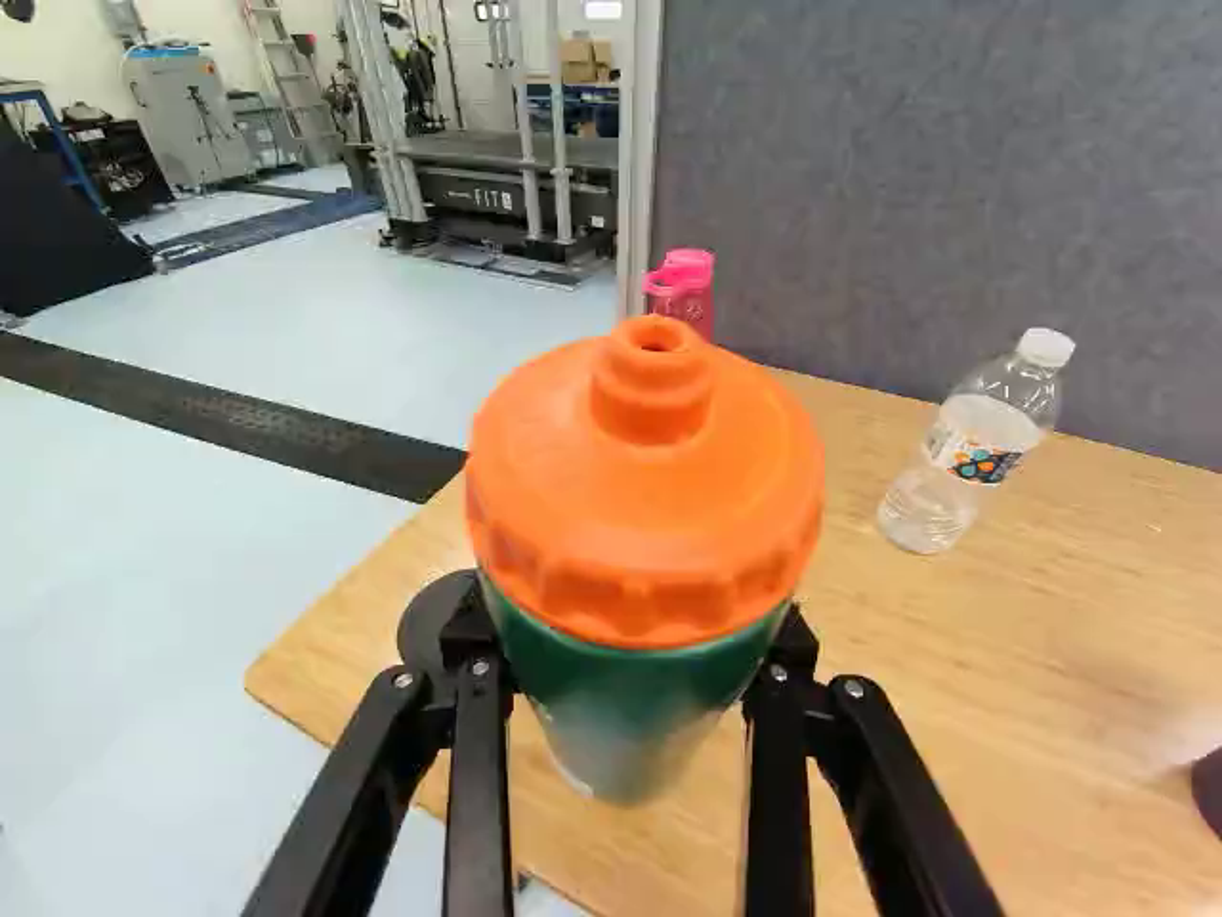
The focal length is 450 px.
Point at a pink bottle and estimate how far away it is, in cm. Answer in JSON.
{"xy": [676, 287], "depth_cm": 44.1}
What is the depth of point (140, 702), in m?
0.95
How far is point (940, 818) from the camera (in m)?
0.09
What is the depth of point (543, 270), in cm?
287.7
